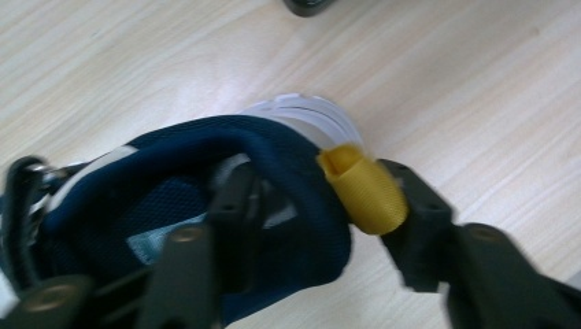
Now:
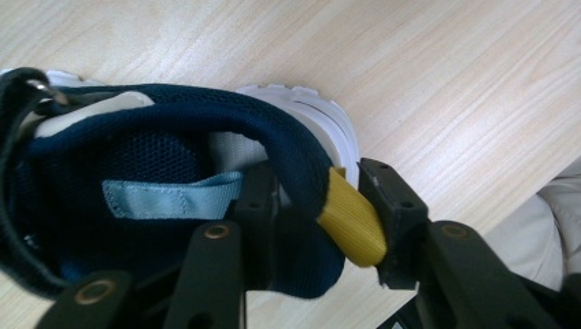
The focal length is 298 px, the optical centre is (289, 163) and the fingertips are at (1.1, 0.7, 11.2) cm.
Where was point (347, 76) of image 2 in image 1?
[386, 142]
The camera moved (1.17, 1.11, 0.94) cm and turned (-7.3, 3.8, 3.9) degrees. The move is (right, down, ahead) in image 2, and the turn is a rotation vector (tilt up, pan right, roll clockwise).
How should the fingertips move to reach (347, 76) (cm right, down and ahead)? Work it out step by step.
Same point in image 1: (386, 142)
Lens distortion: small
Without the rotation = (386, 142) rotated by (7.3, -3.8, -3.9) degrees = (363, 98)
Disparity in y = 98 - 76 = 22 px
Pixels from centre = 98 - 163 = -65 px
Depth = (focal length * move down - pixels from centre * move ahead) / disparity = (298 * 1.11 - (-65) * 0.94) / 22 = (330.78 - (-61.1)) / 22 = 391.88 / 22 = 17.8 cm
Right of the camera = (x - centre x) * depth / focal length = (347 - 289) * 17.8 / 298 = 3.5 cm
Down from the camera = (y - centre y) * depth / focal length = (76 - 163) * 17.8 / 298 = -5.2 cm
Offset = (right, down, depth) - fingertips = (3.5, -5.2, 17.8) - (1.1, 0.7, 11.2) = (2.4, -5.9, 6.6) cm
Between the fingers? no
